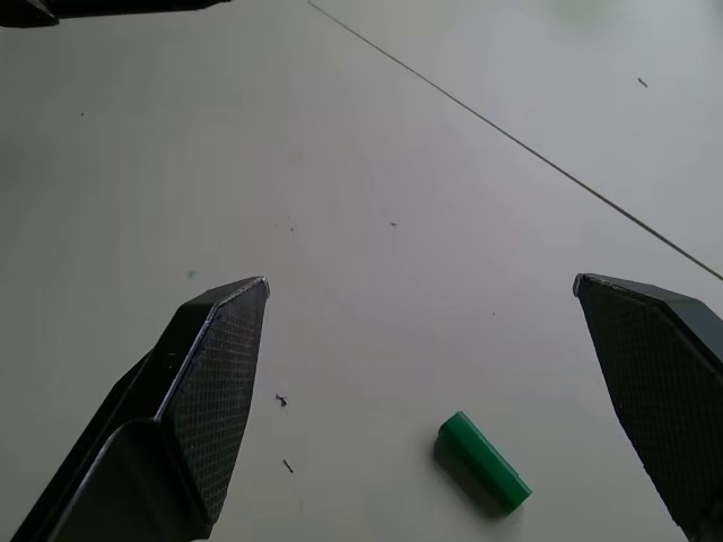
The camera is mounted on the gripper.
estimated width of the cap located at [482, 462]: 1 cm
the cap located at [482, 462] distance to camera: 14 cm
